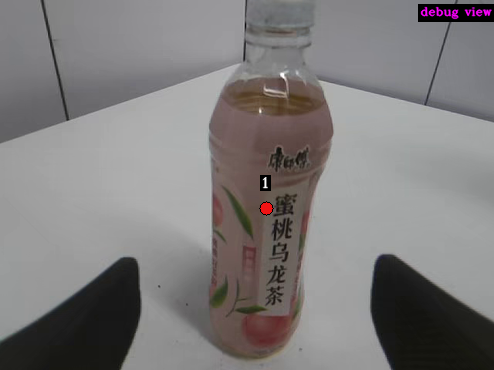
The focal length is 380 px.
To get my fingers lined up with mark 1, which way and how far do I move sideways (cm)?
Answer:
Right by 0.7 cm.
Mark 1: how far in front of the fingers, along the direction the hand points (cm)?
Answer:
Approximately 7.2 cm.
